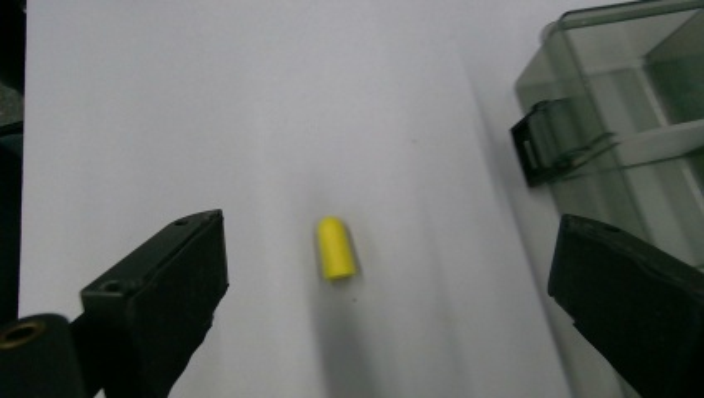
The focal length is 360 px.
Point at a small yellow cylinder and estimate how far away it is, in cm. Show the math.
Location: (337, 266)
Edges: (331, 215), (340, 278)
Span in the image = √((340 - 331)² + (278 - 215)²) = 64 px
True span ≈ 2.5 cm
Distance from the camera = focal length × true span / span in the image = 360 × 2.5 / 64 = 14.1 cm
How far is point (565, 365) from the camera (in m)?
0.137
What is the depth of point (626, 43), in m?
0.150
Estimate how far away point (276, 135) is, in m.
0.163
